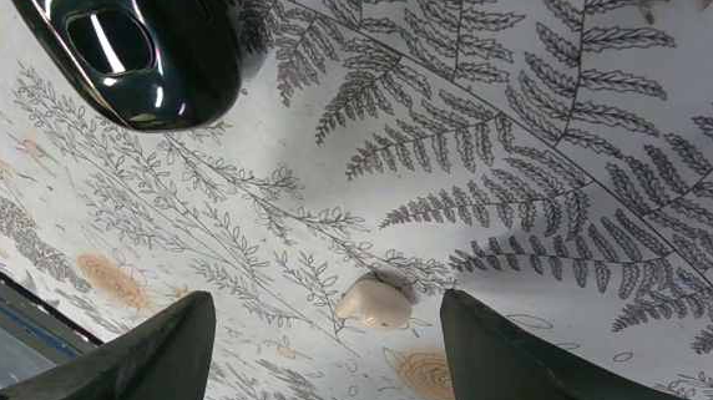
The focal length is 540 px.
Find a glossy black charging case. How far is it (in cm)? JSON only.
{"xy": [117, 3], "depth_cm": 10.0}
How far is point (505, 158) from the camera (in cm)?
11.6
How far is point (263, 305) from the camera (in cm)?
21.9
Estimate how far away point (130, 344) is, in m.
0.10
